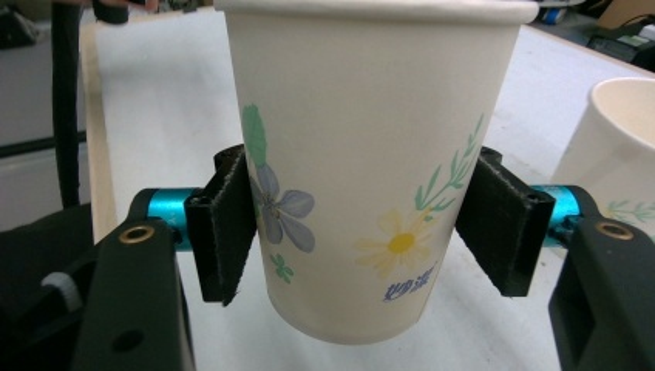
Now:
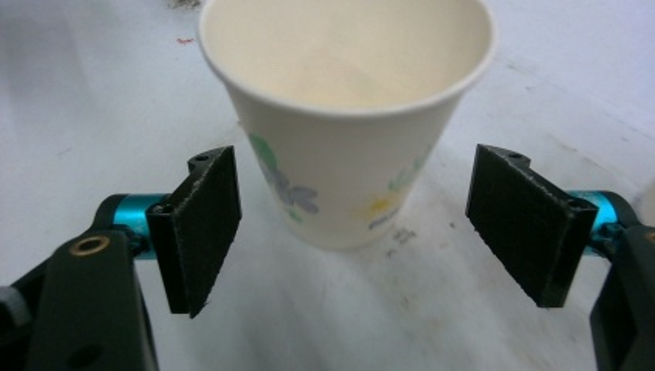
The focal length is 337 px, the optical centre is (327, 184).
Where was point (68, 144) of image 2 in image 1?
[197, 128]
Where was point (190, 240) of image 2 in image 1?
on the gripper
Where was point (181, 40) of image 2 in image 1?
hidden
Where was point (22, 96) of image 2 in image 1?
[167, 100]
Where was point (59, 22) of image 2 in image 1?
[188, 60]
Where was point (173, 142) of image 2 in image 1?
hidden
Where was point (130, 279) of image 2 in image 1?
on the gripper
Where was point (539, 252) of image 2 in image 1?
on the gripper
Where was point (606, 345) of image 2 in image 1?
on the gripper
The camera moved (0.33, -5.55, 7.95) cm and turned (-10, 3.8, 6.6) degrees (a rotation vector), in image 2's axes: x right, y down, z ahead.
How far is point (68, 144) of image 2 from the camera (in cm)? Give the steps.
Same point in image 1: (197, 128)
Lens distortion: small
With the camera's turn undone = (197, 128) rotated by (10, -3.8, -6.6) degrees = (155, 81)
Parallax in x = 155 - 68 = 87 px
Pixels from centre = 155 - 327 = -172 px
Depth = (focal length × move right - pixels from centre × move ahead) / parallax = (337 × 0.33 - (-172) × 7.95) / 87 = (111.21 - (-1367.4)) / 87 = 1478.61 / 87 = 17.0 cm
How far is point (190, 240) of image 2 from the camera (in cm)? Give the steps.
Same point in image 1: it moves with the camera, so can't triangulate
Depth ≈ 7.5 cm
